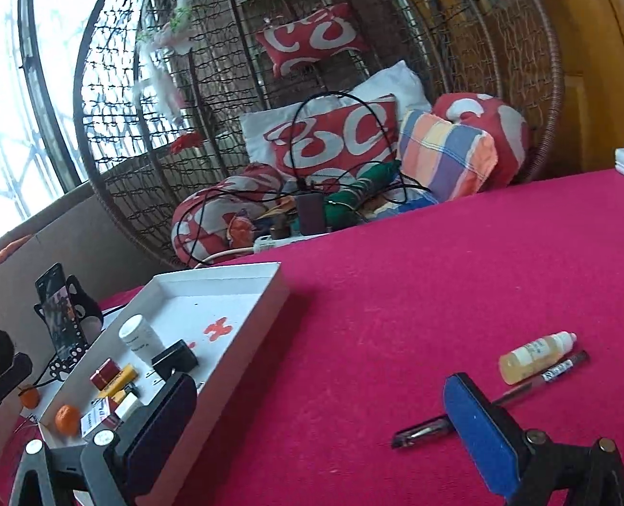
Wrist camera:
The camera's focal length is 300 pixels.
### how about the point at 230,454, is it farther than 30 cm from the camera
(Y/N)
N

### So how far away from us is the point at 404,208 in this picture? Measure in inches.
roughly 18 in

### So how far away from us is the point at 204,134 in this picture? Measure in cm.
roughly 81 cm

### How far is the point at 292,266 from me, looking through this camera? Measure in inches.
roughly 15 in

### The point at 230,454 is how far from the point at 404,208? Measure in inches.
roughly 16 in

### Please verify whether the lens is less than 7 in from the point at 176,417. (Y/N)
Y

